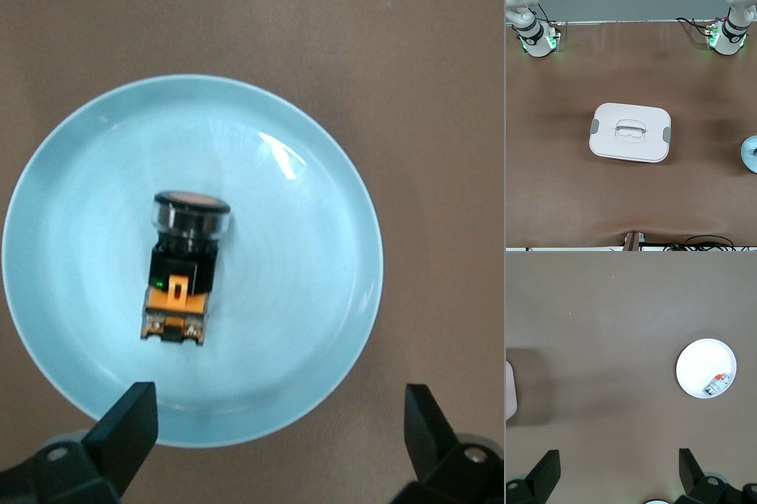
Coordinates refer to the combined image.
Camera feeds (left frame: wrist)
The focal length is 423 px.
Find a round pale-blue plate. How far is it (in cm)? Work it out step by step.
Position in the image: (315, 198)
Edges: (14, 190), (371, 328)
Span in pixels = √((371 − 14)² + (328 − 190)²) = 383 px
Actual span ≈ 18.7 cm
Distance = focal length × actual span / span in pixels = 423 × 18.7 / 383 = 20.7 cm
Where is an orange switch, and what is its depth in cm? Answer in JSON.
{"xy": [182, 266], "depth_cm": 19.0}
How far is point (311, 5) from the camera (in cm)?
21.6
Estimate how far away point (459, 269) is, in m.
0.236
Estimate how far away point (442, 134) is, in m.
0.227
